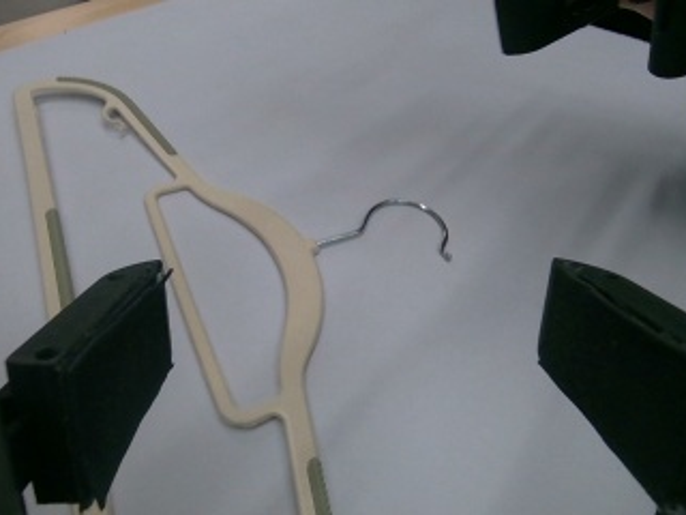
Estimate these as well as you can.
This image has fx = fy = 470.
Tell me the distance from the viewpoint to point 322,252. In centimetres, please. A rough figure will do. Its depth is about 25 centimetres.
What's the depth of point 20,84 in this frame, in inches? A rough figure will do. I'd say 13 inches.
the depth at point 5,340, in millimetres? Its depth is about 192 millimetres.
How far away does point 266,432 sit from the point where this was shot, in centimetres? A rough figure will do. The camera is 18 centimetres from point 266,432.
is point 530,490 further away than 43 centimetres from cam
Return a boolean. False
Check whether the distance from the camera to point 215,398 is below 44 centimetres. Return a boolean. True
